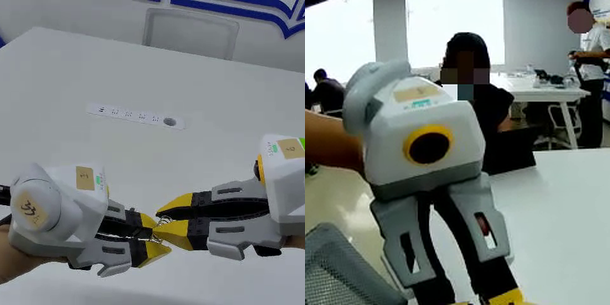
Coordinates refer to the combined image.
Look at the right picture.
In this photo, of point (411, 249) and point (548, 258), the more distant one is point (548, 258).
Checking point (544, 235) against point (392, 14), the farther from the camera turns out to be point (392, 14).
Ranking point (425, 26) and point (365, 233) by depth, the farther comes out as point (425, 26).
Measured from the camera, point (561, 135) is 2.6m away.
